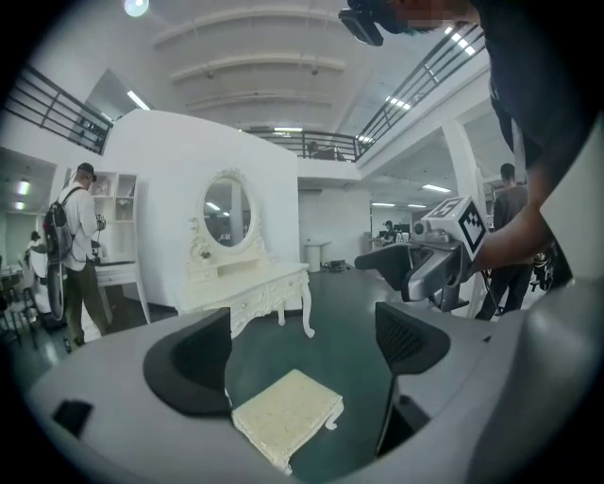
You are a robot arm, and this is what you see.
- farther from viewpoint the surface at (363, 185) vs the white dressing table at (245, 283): the surface at (363, 185)
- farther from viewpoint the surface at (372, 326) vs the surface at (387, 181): the surface at (387, 181)
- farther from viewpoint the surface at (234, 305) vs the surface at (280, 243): the surface at (280, 243)
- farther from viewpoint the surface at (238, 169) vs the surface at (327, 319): the surface at (327, 319)
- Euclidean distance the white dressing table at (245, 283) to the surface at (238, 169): 0.90 m
